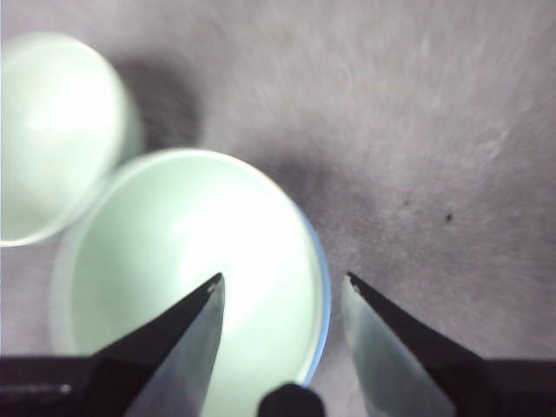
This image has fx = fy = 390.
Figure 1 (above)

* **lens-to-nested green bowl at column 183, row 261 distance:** 9.4 inches.
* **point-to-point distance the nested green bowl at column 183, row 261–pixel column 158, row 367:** 6.6 inches.
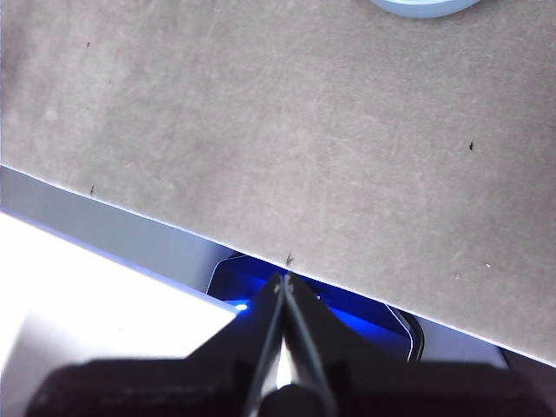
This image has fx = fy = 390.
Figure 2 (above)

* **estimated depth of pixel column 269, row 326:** 3.7 inches.
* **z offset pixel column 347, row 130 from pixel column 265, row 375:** 8.9 inches.
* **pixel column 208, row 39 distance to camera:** 14.5 inches.
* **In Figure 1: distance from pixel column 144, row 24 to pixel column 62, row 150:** 4.6 inches.
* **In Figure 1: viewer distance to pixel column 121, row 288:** 8.6 inches.
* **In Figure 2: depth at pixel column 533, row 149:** 10.7 inches.
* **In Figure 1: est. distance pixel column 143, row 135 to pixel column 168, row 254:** 4.1 inches.
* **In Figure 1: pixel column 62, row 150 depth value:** 11.5 inches.
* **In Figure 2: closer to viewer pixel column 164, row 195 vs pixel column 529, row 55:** Pixel column 529, row 55.
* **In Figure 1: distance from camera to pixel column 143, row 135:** 11.4 inches.
